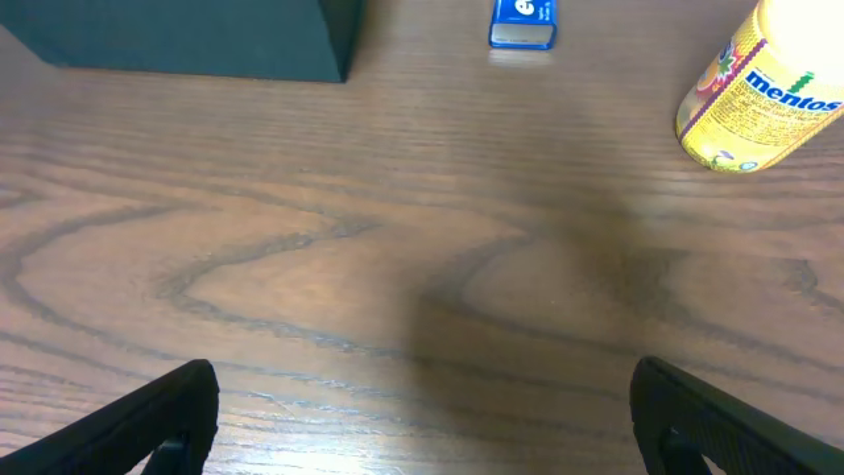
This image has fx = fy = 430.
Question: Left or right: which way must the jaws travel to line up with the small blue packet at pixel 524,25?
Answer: right

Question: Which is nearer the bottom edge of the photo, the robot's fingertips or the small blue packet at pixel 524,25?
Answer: the robot's fingertips

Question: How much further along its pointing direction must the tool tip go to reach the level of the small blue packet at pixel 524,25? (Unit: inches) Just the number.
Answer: 8.1

